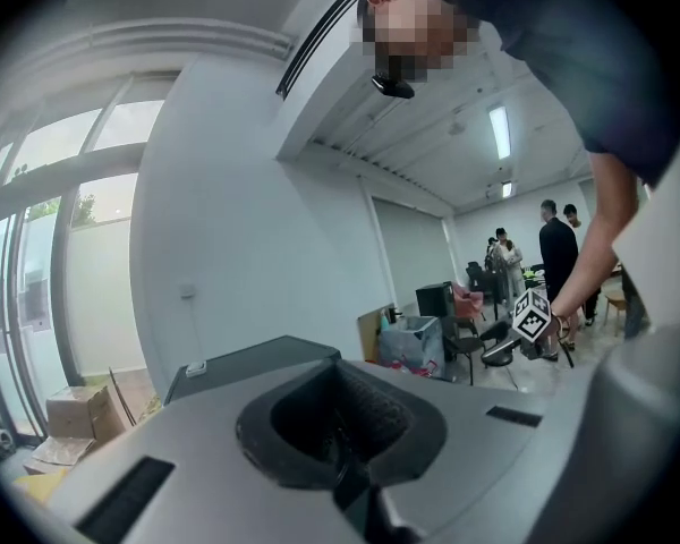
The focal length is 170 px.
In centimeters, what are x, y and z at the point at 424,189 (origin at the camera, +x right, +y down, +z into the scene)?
(187.9, -181.9, 340.7)

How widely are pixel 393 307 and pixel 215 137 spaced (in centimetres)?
264.0

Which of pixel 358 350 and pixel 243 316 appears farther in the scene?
pixel 358 350

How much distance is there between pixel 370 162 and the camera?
2.261 m

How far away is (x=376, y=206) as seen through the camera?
103.25 inches

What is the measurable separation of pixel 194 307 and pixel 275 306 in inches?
22.88

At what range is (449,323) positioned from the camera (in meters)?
1.995

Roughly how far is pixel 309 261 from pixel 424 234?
10.264 feet

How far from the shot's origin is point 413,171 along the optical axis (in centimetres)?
265.6

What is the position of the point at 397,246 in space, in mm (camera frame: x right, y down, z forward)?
(945, -421, 2753)

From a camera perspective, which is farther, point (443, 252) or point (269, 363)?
point (443, 252)

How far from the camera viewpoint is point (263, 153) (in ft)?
4.557

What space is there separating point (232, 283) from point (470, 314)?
375.1cm

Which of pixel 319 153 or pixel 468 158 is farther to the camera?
pixel 468 158

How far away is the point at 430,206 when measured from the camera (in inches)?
151.76

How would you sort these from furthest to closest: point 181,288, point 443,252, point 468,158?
point 443,252
point 468,158
point 181,288

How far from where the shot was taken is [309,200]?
1639 mm

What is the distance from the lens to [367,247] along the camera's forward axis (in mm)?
2056

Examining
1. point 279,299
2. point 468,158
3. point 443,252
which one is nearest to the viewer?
point 279,299

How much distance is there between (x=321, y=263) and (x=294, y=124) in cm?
123.9

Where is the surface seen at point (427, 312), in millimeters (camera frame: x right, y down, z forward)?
(1273, 579, 2312)

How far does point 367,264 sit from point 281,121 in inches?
69.37

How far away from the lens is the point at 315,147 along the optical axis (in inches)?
66.20
